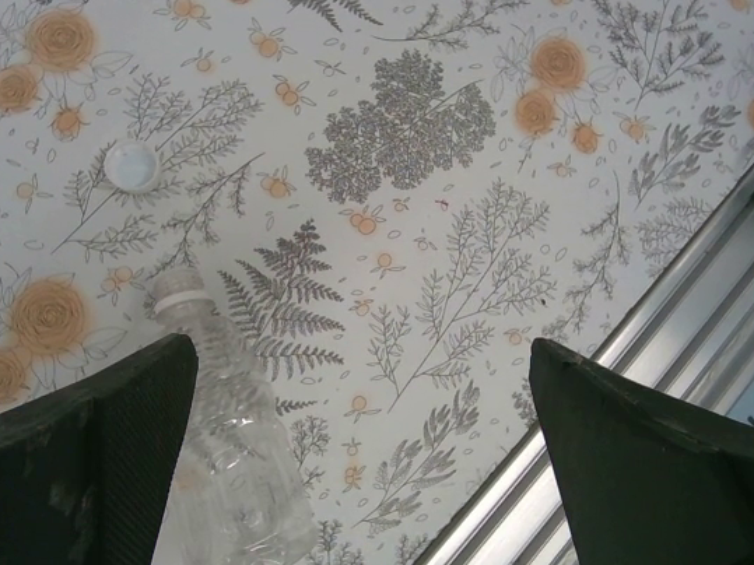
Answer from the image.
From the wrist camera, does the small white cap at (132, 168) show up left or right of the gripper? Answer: left
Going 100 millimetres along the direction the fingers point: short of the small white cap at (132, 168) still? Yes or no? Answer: yes
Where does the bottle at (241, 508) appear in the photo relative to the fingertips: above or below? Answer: below
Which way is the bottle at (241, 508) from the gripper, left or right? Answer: left
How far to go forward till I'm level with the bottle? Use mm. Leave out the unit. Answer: 19
